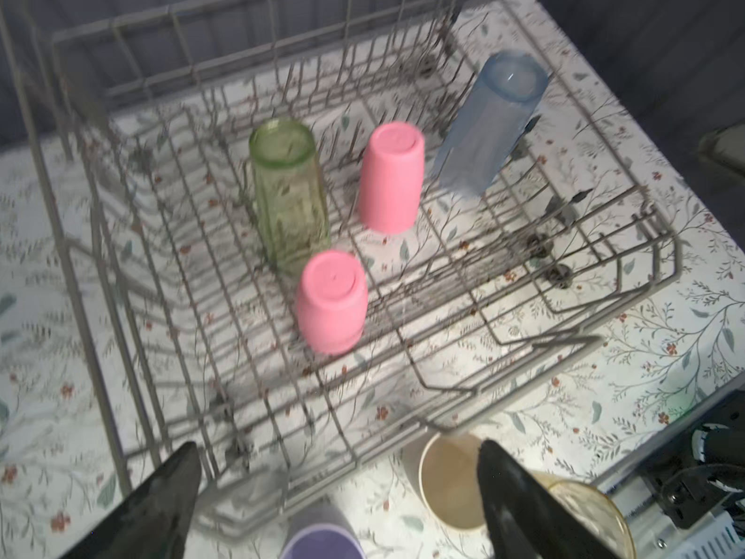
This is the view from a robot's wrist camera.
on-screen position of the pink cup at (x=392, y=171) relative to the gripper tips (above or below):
above
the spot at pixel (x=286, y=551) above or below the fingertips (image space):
below
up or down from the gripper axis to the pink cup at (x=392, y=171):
up
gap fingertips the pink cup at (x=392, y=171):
29.2cm
